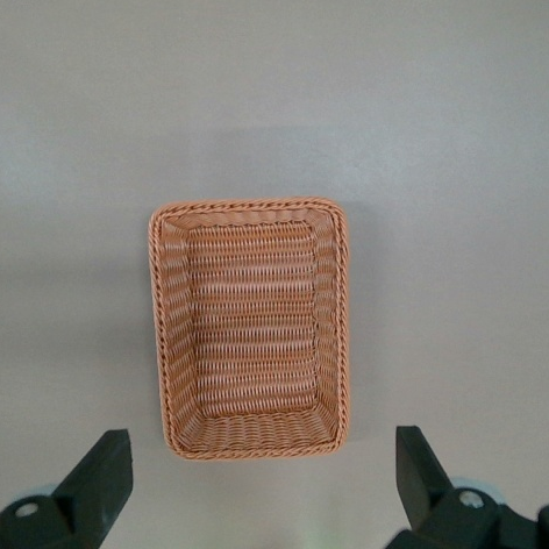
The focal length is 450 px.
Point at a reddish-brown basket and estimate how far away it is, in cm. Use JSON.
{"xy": [250, 272], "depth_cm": 61.6}
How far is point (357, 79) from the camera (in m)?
0.58
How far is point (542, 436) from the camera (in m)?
0.66
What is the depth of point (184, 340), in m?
0.61
